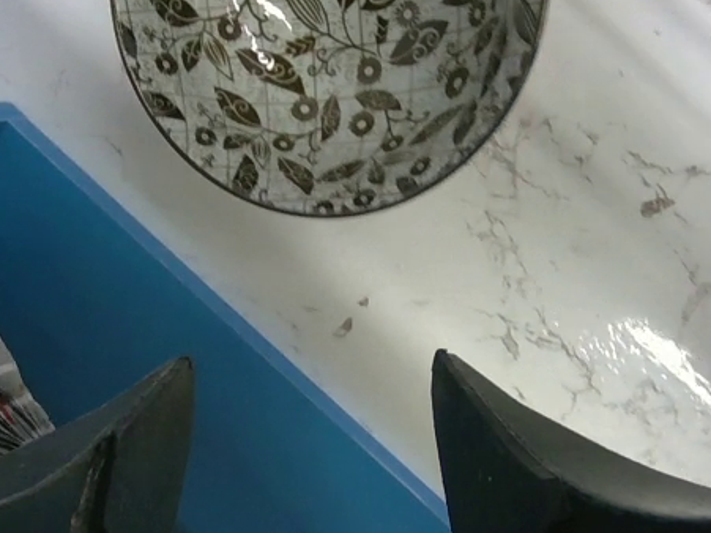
[request] How far is the bowl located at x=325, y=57 from where the fingertips are?
[reply] 11 cm
